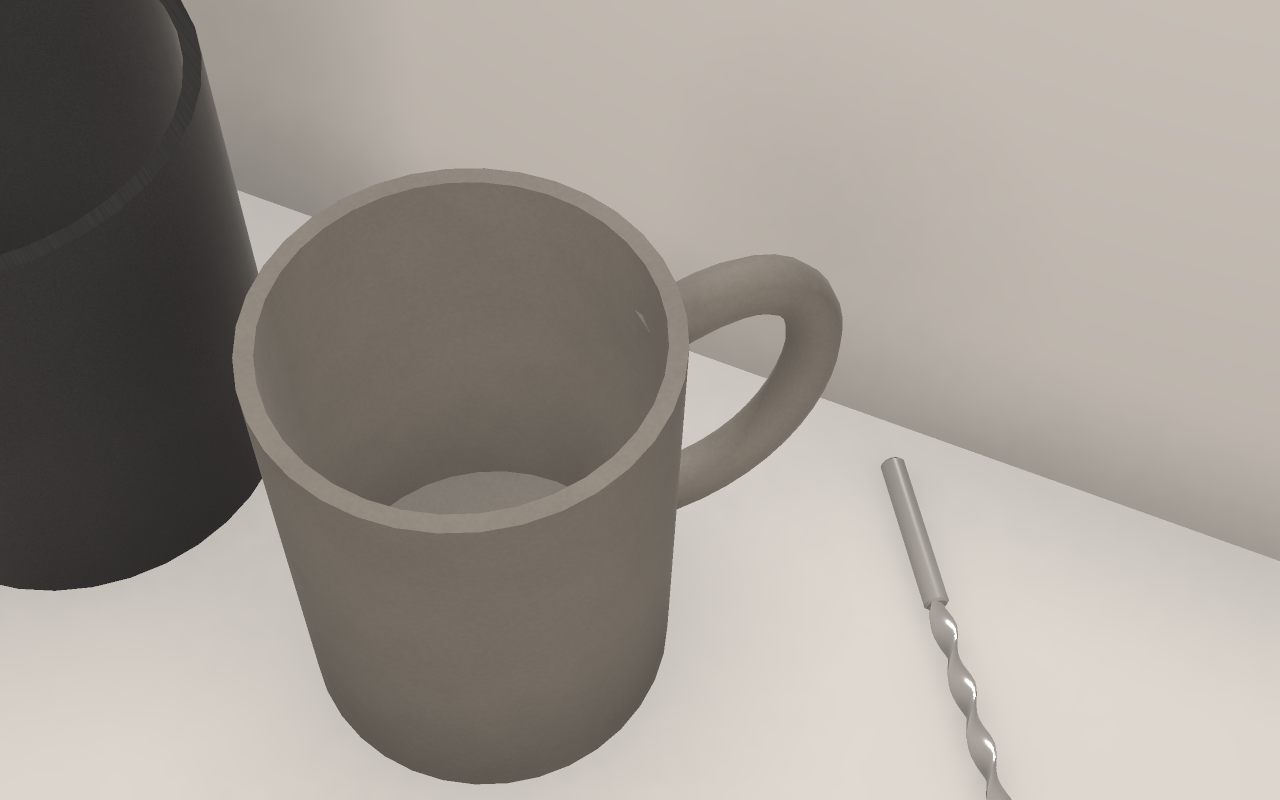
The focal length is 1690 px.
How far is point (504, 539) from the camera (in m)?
0.23
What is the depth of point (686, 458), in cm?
31.3
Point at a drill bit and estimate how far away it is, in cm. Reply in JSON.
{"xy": [941, 619], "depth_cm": 32.0}
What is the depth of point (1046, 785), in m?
0.31
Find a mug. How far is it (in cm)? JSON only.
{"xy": [488, 407], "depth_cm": 31.8}
